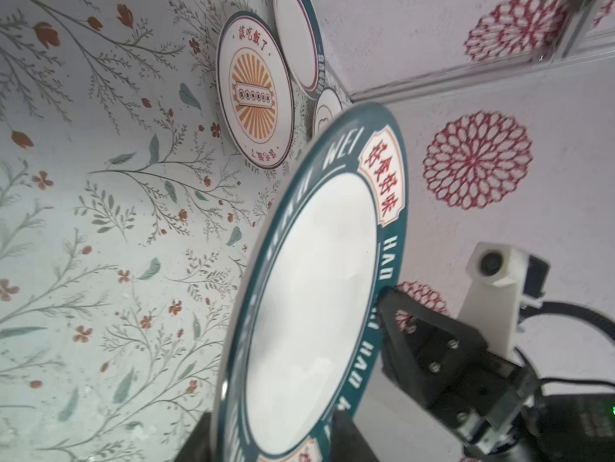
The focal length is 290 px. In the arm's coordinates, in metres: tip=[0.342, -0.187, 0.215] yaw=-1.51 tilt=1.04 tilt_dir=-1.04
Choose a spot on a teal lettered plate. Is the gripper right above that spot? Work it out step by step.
Teal lettered plate: at (304, 335)
Spot straight below the gripper: (23, 326)
Offset right in the picture ~ 0.050 m
Offset up in the picture ~ 0.013 m (measured in the arm's xy plane; from this camera angle, the point appears below the landing spot)
Picture right, in the arm's axes = (cos(yaw), sin(yaw)) = (cos(-1.51), sin(-1.51)) = (0.061, -0.998)
Picture up, in the arm's axes = (-sin(yaw), cos(yaw)) = (0.998, 0.061)
Move = offset right * picture right + offset up * picture up = 0.050 * (0.061, -0.998) + 0.013 * (0.998, 0.061) = (0.016, -0.049) m
Goal = tip + move = (0.342, -0.187) + (0.016, -0.049) = (0.358, -0.236) m
Length of the move = sqrt(0.016**2 + (-0.049)**2) = 0.052 m
Lined up (within 0.02 m)? 0.052 >= 0.02, so no
